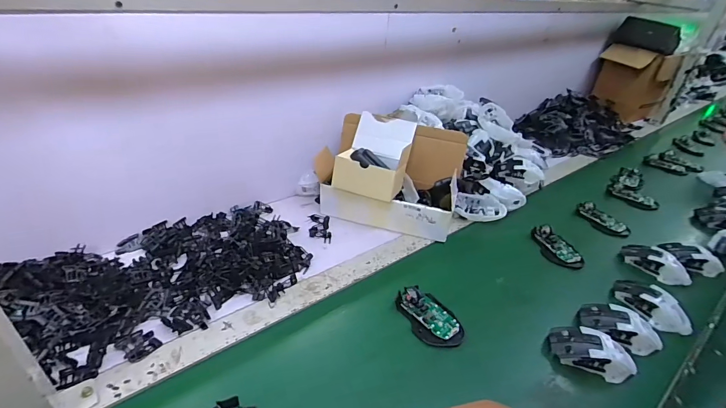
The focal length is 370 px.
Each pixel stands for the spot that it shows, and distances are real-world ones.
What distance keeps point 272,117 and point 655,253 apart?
0.791 m

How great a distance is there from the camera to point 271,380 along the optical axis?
0.465m

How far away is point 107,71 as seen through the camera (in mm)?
563

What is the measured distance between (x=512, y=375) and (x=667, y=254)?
0.467 m

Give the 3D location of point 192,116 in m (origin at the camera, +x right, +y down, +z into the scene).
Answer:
(-0.302, -0.155, 0.663)

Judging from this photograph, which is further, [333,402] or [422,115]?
[422,115]

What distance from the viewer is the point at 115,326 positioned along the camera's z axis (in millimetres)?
505

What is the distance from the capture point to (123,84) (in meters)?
0.585

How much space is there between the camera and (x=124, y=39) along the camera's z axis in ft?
1.831

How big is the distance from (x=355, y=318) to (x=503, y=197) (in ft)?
1.510

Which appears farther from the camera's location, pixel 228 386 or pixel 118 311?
pixel 118 311

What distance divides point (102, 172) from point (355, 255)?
0.441 m

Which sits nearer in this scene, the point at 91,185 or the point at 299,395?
the point at 299,395

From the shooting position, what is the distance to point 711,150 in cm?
155.3

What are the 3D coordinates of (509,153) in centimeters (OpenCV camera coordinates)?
(36.0, -12.4, 91.9)

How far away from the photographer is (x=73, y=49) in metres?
0.524

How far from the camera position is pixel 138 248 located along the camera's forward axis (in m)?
0.648

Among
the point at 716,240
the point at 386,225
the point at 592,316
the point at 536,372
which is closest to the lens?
the point at 536,372

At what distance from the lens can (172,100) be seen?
63.4 cm

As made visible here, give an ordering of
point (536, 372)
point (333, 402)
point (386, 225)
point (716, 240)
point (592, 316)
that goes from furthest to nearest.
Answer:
1. point (716, 240)
2. point (386, 225)
3. point (592, 316)
4. point (536, 372)
5. point (333, 402)

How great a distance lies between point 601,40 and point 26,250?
6.333 feet

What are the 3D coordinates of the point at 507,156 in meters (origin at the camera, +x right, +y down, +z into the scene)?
(0.356, -0.116, 0.920)

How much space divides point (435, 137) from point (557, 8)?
847 mm
